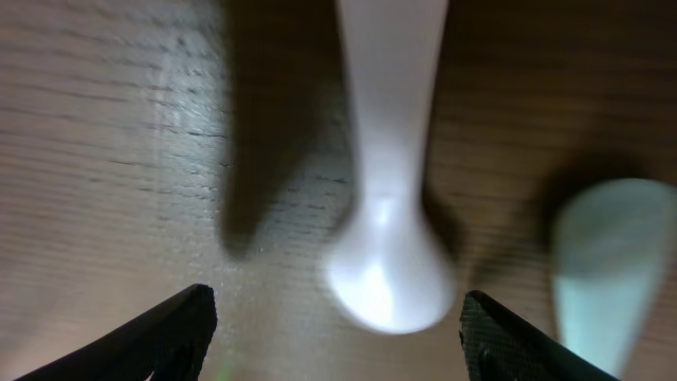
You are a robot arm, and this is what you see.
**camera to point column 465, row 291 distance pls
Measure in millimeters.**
103 millimeters

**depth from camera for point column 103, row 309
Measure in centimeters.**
13.6 centimeters

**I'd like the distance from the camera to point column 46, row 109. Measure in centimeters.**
7.5 centimeters

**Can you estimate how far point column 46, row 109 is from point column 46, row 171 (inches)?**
0.8 inches

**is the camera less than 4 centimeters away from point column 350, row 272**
No

